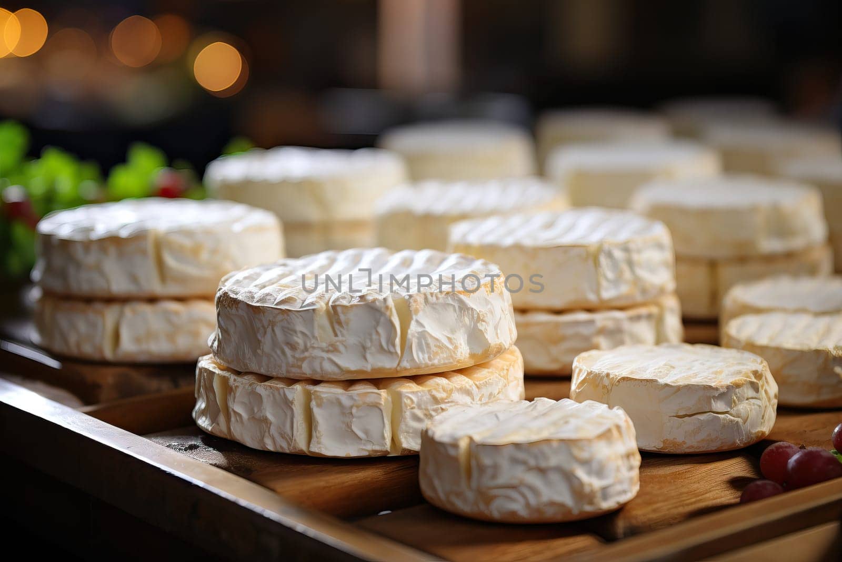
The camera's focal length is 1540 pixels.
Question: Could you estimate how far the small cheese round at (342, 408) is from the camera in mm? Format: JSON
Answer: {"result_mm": 552}

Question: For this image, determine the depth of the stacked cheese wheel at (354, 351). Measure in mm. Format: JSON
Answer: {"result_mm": 548}

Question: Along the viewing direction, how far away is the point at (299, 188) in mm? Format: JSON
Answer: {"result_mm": 724}

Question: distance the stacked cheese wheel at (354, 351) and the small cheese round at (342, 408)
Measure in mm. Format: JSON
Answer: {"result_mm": 21}

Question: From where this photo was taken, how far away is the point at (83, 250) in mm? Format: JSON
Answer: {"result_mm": 625}

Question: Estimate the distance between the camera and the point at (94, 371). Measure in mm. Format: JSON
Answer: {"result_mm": 627}

